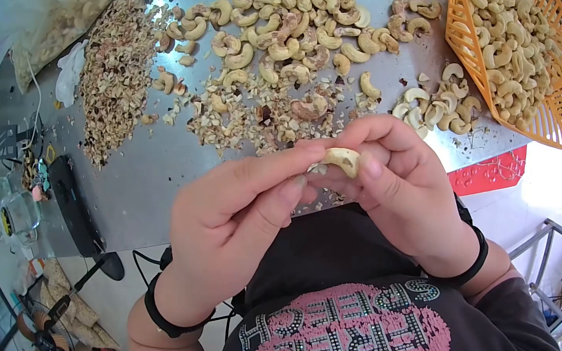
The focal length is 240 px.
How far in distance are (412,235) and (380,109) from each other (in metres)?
0.120

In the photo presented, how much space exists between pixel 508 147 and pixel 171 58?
1.290 feet

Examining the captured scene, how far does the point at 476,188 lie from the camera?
411 millimetres

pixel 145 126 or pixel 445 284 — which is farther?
pixel 145 126

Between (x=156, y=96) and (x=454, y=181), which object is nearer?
(x=156, y=96)

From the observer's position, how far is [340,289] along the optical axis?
0.220m

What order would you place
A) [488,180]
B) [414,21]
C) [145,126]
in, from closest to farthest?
1. [414,21]
2. [145,126]
3. [488,180]

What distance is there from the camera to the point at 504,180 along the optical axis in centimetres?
39.6

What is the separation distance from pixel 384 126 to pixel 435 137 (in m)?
0.112

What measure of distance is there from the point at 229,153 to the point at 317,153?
12.7 centimetres

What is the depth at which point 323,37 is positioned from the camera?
180 millimetres

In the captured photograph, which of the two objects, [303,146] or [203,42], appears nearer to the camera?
[303,146]

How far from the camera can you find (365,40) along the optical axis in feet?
0.569

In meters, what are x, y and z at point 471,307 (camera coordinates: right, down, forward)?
(0.165, 0.125, 0.140)

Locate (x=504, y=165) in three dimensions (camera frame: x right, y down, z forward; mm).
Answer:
(523, -20, 381)

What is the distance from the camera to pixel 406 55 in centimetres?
18.1

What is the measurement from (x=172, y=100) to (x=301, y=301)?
24.0 centimetres

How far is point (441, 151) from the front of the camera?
20.0 cm

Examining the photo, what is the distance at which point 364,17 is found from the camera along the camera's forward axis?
0.565 feet

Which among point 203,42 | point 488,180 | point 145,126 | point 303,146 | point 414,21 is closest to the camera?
point 303,146

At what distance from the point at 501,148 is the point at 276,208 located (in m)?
0.266

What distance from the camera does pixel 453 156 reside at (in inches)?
7.85

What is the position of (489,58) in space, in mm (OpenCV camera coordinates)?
(185, -108, 136)
